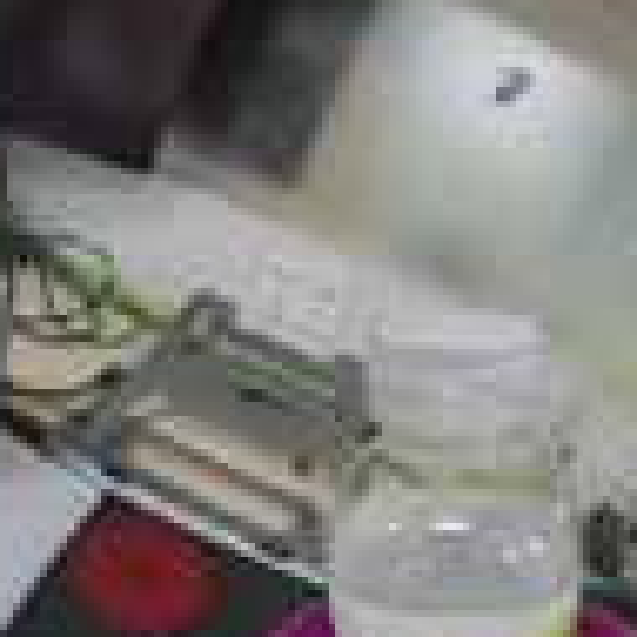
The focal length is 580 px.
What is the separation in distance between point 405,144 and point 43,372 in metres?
0.380

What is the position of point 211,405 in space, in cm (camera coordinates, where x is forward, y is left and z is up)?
(43.6, 8.3, -6.4)

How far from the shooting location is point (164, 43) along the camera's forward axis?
0.466 m

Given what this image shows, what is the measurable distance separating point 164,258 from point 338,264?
7.15 inches

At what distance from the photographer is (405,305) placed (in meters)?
0.545

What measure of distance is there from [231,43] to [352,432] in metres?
0.389

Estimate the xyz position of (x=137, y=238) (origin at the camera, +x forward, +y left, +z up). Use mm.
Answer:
(585, 190, 84)

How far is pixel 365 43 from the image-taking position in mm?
509

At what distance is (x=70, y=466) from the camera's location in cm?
36.7

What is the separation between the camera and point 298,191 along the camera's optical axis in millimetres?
563

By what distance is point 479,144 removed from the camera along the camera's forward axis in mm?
513

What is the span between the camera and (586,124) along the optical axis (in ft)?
1.587

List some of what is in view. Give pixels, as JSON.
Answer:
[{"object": "clear plastic water bottle", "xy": [472, 586]}]

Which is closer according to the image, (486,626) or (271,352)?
(486,626)

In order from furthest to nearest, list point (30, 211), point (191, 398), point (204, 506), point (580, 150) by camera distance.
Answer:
point (30, 211) → point (580, 150) → point (191, 398) → point (204, 506)

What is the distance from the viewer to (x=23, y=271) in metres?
0.590

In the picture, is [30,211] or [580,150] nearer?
[580,150]

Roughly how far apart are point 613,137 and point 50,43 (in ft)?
1.753
